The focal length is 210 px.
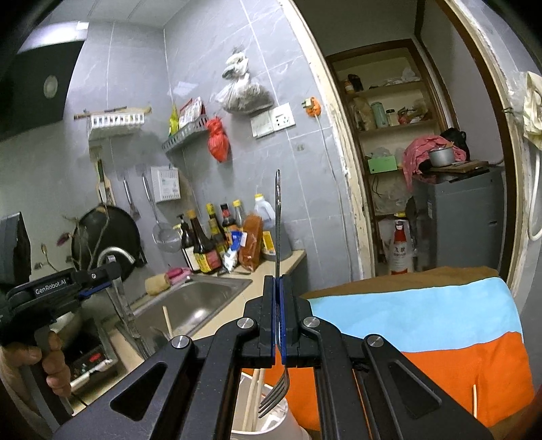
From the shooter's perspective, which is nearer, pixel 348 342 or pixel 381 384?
pixel 381 384

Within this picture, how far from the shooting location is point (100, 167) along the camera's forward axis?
0.589m

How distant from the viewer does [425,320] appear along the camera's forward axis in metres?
0.268

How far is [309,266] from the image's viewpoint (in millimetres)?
814

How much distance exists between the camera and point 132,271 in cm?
69.3

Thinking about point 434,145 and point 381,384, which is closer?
point 381,384

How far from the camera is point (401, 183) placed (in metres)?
1.597

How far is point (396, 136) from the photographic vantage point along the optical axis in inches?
59.75

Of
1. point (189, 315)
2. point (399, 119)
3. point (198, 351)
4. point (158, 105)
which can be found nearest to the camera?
point (198, 351)

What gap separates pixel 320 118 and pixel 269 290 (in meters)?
0.663

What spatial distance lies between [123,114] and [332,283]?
1.091m

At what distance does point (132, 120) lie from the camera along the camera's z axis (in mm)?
615

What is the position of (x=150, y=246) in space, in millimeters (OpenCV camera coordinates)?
(-524, 79, 787)

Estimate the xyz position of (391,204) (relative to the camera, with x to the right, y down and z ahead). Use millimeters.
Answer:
(1079, -219, 1672)

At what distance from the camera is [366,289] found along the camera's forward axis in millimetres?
417

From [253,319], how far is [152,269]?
0.875 meters

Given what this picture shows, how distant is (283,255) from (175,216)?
0.537 m
